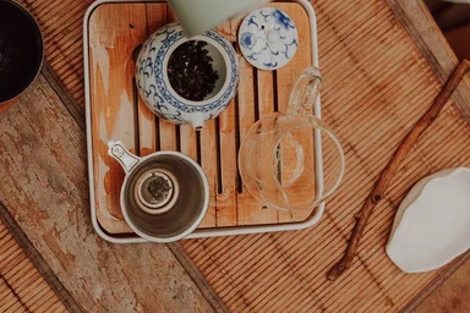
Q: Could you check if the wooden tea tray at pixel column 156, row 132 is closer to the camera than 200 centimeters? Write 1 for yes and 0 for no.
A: 1
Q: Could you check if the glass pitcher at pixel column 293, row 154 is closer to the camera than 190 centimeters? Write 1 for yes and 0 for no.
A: 1
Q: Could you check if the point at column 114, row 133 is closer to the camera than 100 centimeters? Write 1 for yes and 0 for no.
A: 1
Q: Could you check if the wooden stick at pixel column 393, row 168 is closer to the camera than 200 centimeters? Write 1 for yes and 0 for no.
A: 1
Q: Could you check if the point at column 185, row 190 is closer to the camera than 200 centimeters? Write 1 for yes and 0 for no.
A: 1
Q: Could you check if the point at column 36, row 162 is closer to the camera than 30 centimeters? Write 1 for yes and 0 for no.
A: 0
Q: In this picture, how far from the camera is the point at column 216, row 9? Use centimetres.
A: around 55.6 centimeters
